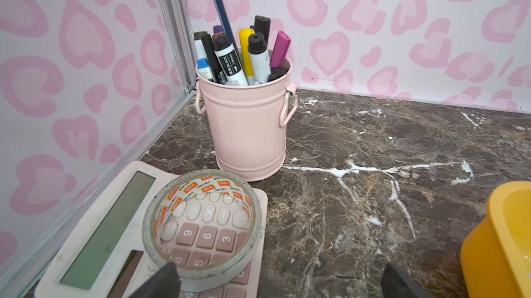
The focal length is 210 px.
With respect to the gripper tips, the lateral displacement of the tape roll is 74 mm to the left.
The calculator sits 150 mm from the gripper's fingertips.
